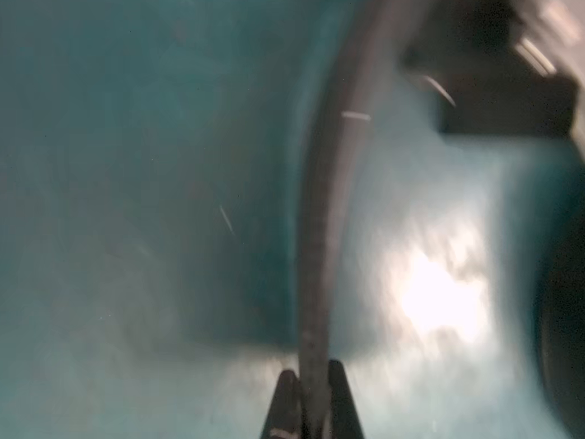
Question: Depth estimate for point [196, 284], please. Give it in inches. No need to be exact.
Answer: Somewhere near 4 in.

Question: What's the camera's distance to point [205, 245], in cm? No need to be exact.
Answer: Maybe 11 cm.

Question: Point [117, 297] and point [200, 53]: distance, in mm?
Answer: That's roughly 71 mm.

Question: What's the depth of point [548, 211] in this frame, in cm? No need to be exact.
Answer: That's 10 cm.

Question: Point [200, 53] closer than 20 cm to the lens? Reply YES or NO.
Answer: YES.

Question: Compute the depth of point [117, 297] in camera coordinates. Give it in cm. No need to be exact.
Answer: Roughly 12 cm.

